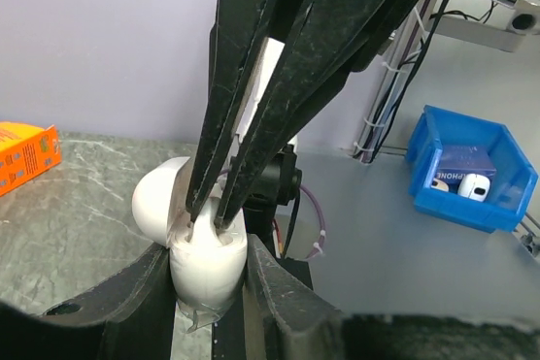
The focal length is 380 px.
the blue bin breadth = 8.8 inches.
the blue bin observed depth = 29.1 inches.
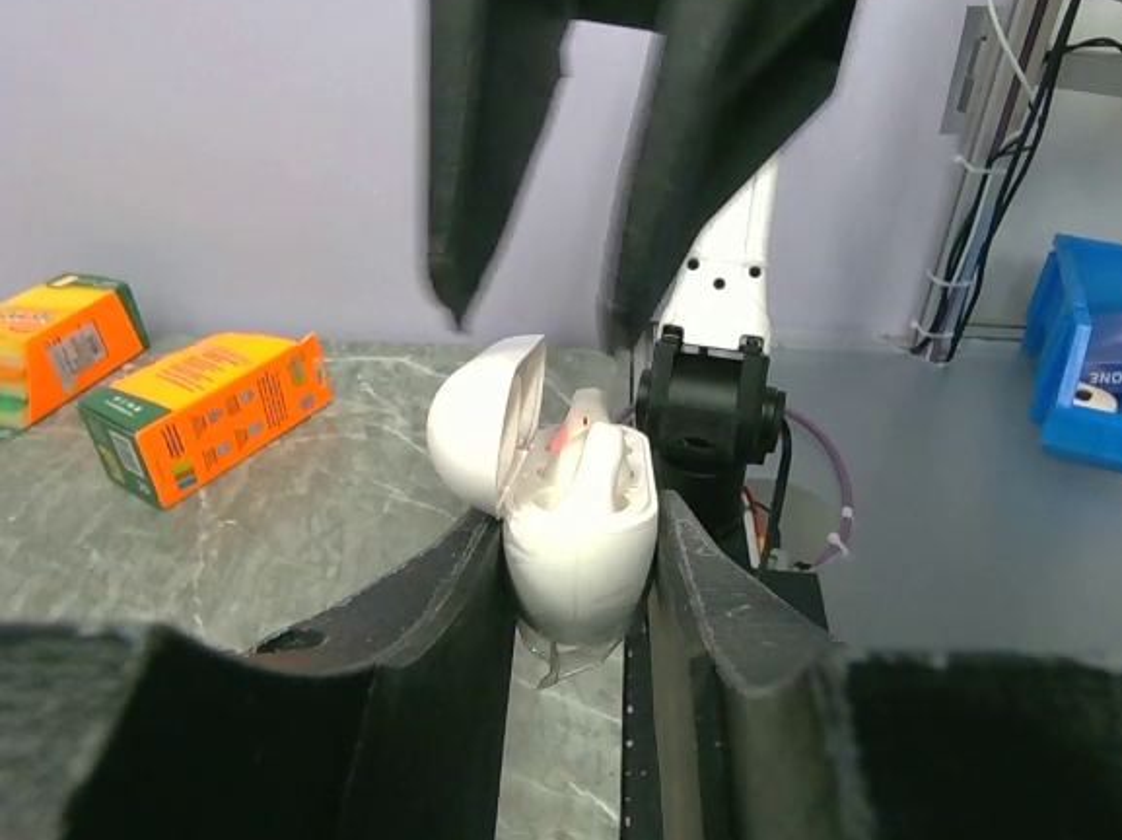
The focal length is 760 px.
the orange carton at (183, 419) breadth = 3.6 inches.
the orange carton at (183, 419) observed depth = 20.8 inches.
